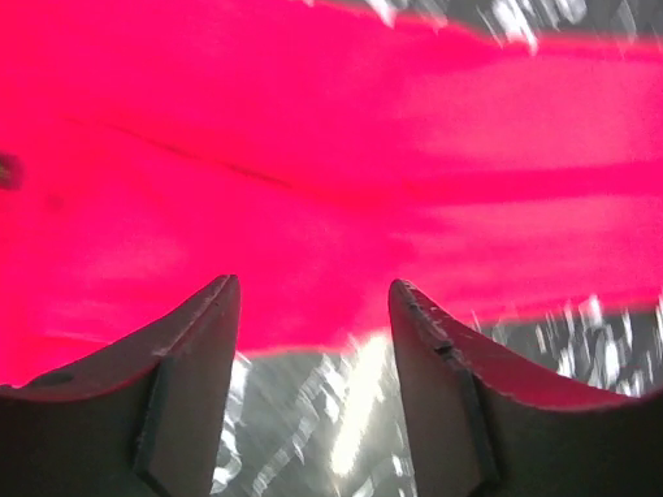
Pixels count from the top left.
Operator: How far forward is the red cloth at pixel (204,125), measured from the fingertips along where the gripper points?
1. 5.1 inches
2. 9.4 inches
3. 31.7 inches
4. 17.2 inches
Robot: 1. 5.1 inches
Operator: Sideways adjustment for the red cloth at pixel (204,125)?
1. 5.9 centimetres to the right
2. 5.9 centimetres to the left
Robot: 2. 5.9 centimetres to the left
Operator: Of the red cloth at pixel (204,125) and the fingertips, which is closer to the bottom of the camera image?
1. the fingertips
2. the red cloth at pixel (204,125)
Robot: 1. the fingertips
